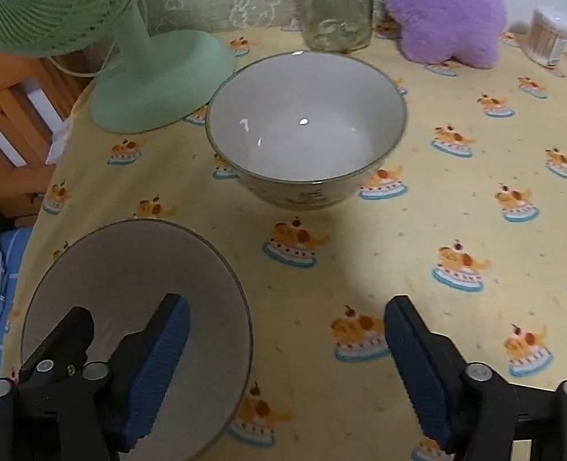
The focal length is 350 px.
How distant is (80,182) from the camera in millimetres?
293

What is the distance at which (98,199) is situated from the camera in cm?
28.0

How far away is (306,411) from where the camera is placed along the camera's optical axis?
18.9 cm

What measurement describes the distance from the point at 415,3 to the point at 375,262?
269 millimetres

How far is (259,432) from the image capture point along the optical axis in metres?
0.184

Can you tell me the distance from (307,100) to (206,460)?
258 mm

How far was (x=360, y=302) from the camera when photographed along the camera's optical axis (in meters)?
0.219

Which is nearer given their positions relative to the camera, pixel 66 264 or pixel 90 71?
pixel 66 264

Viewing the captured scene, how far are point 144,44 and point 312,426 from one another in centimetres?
37.2

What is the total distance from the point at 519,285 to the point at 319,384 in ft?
0.512

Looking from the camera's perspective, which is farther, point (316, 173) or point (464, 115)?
point (464, 115)

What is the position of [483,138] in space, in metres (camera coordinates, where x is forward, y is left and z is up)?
(0.277, -0.184, 0.082)

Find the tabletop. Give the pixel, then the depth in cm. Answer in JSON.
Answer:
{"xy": [488, 230], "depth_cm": 23.3}

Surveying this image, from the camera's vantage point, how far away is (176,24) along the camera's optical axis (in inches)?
15.72

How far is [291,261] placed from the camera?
0.239 meters

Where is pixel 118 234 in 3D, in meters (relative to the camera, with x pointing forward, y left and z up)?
(0.178, 0.091, -0.003)

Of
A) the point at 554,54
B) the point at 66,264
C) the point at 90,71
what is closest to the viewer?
the point at 66,264

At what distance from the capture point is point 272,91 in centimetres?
24.9
